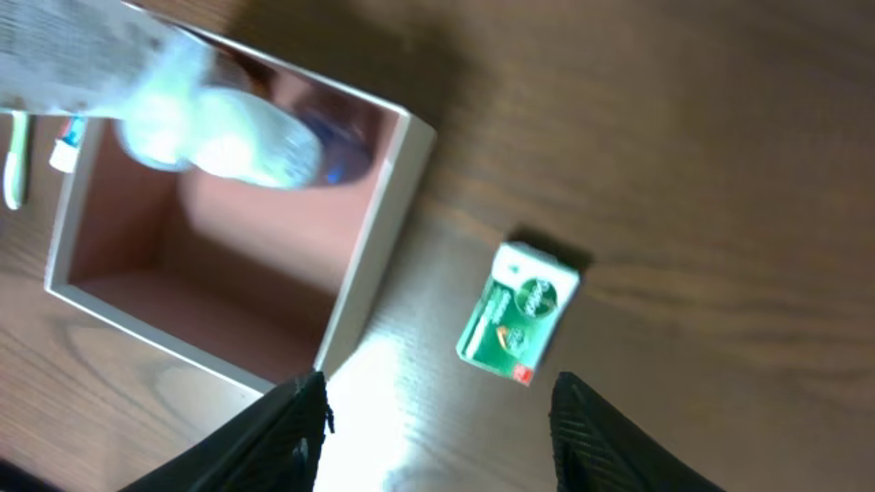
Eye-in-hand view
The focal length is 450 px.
Across, is the soap box bigger than 20 mm? Yep.
Give an estimate of the overall length of the soap box. 91 mm.
